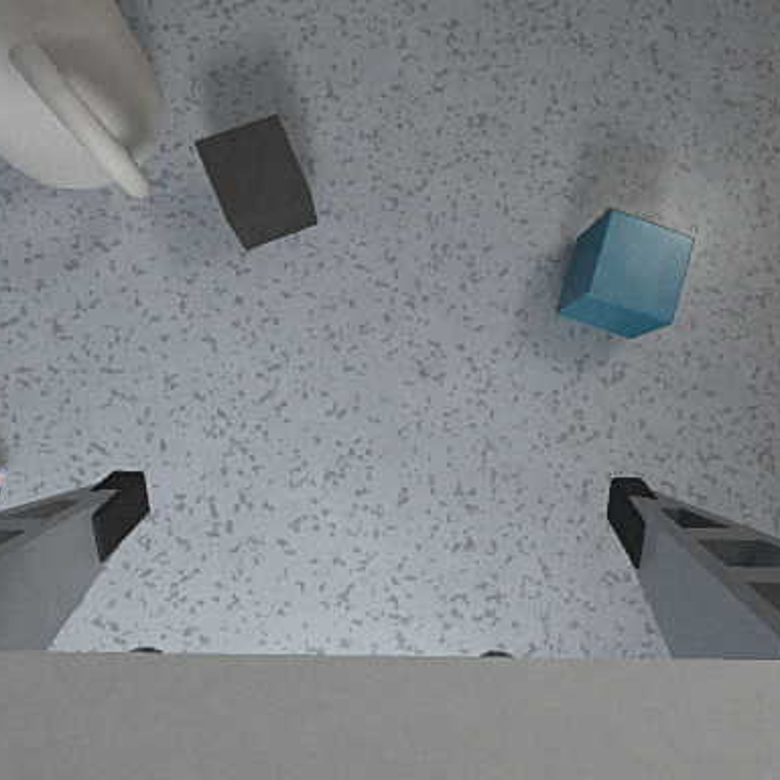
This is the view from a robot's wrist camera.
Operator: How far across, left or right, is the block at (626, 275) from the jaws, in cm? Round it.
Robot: 9 to the right
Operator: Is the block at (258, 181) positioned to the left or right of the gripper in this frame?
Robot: left
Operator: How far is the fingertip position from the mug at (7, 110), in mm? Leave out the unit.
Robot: 196
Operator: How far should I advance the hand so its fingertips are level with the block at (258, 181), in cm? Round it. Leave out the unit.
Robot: 14
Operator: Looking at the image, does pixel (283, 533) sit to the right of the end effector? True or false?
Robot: False
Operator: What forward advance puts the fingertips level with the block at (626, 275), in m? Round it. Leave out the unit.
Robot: 0.14
